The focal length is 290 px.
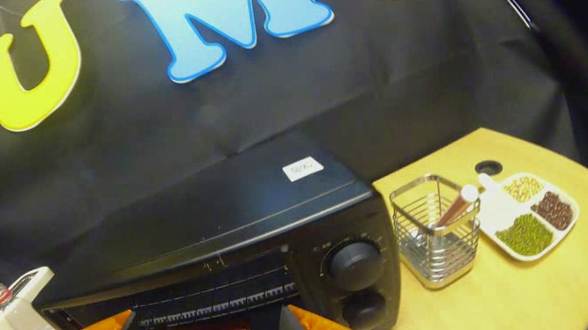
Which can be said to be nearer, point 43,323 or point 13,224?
point 43,323

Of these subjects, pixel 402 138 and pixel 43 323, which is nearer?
pixel 43 323

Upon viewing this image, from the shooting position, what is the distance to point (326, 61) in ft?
1.604

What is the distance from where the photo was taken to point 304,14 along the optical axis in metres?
0.461

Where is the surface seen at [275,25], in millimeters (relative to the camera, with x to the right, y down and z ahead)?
(-12, -286, 458)

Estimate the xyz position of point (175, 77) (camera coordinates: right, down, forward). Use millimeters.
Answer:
(-195, -181, 449)

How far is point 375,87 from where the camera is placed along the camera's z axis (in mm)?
515

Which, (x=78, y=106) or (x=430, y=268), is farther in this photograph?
(x=78, y=106)

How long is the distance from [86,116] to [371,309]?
1.851 feet

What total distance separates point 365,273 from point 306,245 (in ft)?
0.167

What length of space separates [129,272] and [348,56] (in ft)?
1.673

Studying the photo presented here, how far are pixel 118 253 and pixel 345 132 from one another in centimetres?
43.6

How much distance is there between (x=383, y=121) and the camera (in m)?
0.532

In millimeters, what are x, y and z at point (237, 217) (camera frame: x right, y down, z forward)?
(-40, 43, 199)

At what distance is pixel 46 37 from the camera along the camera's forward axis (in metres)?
0.360

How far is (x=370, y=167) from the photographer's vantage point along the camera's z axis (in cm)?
55.0

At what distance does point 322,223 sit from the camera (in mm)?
169

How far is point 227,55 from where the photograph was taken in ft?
1.502

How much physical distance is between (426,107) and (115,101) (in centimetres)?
60.8

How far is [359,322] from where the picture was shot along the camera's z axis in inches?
7.68

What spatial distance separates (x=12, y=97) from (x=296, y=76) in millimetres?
597
